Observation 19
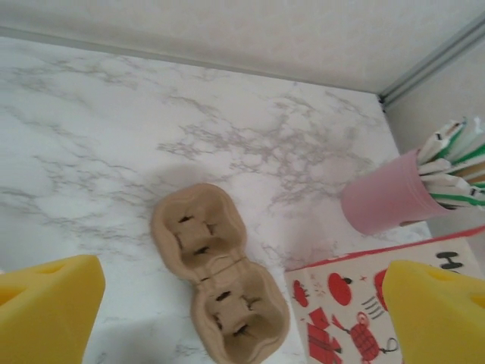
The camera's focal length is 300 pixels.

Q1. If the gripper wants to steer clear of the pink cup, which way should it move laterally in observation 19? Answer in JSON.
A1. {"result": "left"}

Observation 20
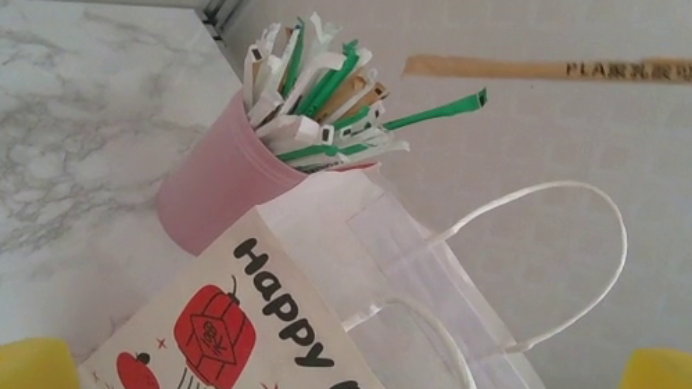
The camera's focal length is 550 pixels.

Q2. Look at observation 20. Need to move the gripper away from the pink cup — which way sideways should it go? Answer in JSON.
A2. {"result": "right"}

